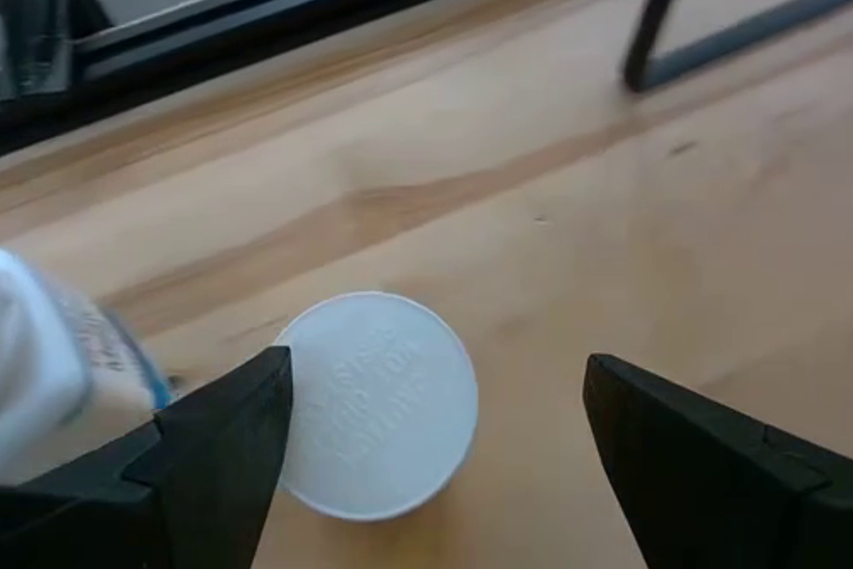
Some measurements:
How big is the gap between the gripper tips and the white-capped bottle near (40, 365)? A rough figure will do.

approximately 8 centimeters

